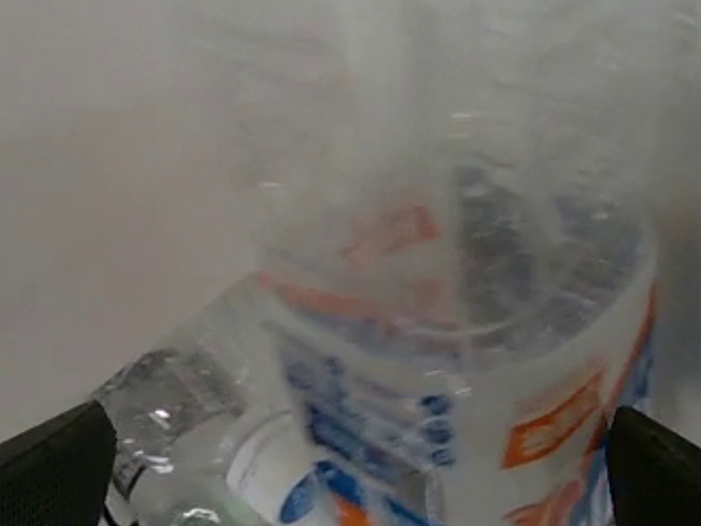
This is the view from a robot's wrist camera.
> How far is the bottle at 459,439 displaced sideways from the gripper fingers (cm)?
Right 1.6 centimeters.
